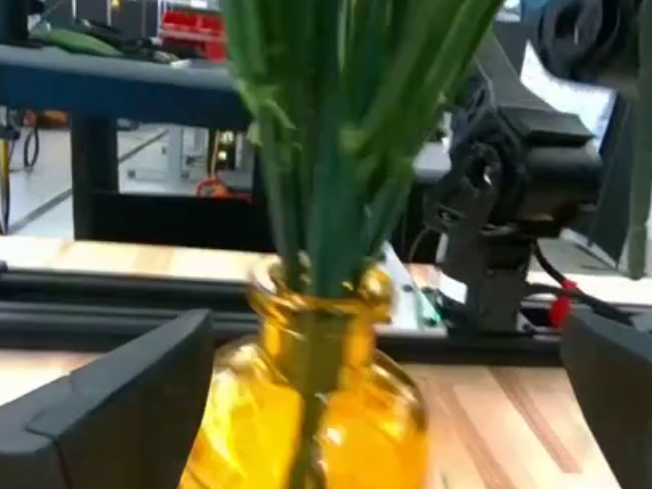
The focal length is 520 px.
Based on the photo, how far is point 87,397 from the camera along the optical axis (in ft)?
0.227

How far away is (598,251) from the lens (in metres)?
3.544

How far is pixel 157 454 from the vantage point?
8.3 centimetres

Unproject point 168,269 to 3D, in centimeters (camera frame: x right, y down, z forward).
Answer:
(-12.9, 2.0, 43.0)

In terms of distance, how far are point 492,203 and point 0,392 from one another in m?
0.278

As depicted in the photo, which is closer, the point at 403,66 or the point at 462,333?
the point at 403,66

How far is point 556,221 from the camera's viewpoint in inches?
12.32

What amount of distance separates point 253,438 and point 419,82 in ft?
0.263

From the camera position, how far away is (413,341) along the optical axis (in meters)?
0.324

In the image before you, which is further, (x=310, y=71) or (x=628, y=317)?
(x=628, y=317)

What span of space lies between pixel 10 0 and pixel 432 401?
25.97 inches

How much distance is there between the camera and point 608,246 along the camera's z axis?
347.2 centimetres

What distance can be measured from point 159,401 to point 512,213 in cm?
25.7

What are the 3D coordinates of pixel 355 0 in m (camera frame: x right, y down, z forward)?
(0.005, -0.039, 0.082)

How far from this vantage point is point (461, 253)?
0.334 meters

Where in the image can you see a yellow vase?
(310, 419)

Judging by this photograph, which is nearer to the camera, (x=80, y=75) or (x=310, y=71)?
(x=310, y=71)

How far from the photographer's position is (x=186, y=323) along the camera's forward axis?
3.85 inches
